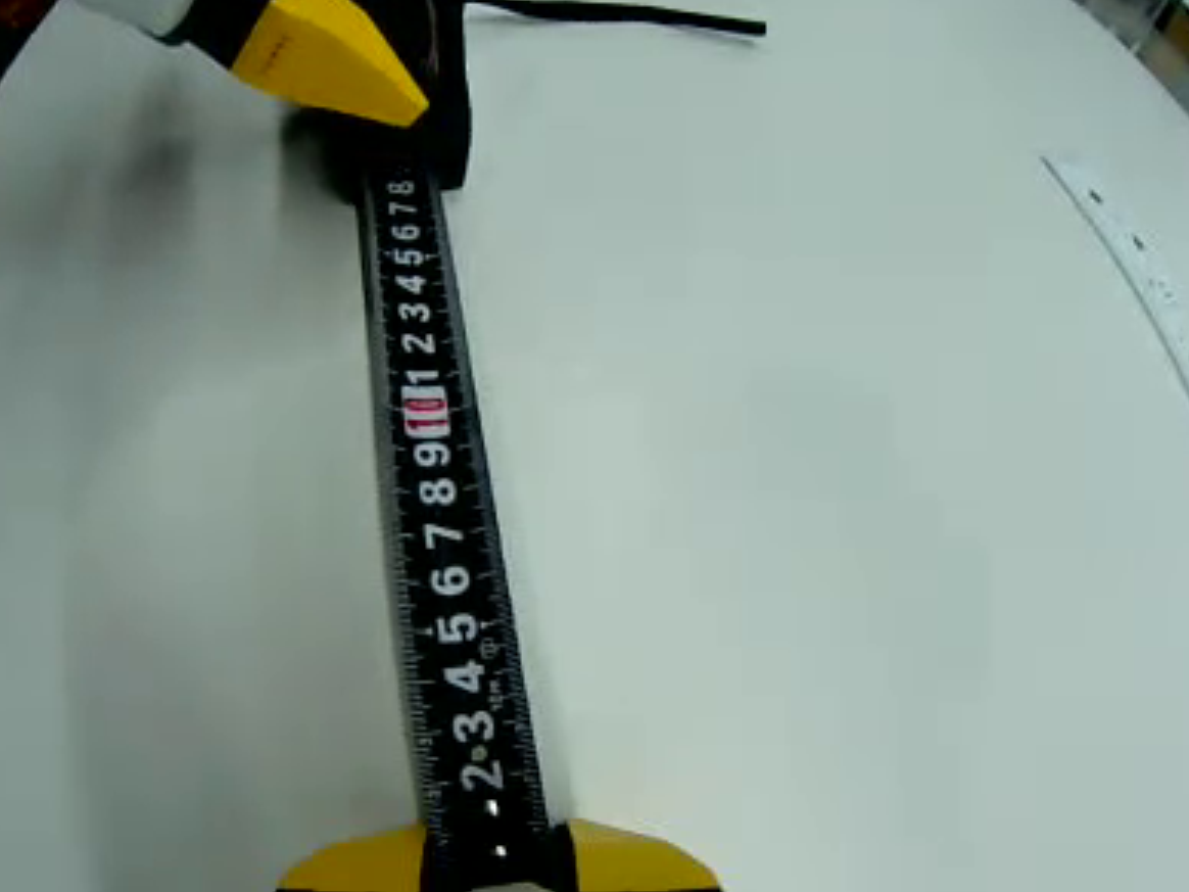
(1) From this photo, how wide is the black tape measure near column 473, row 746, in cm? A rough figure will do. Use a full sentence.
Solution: For the black tape measure near column 473, row 746, the width is 2cm.
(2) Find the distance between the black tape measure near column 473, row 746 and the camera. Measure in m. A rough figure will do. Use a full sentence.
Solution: Relative to the camera, the black tape measure near column 473, row 746 sits at a depth of 0.11m.
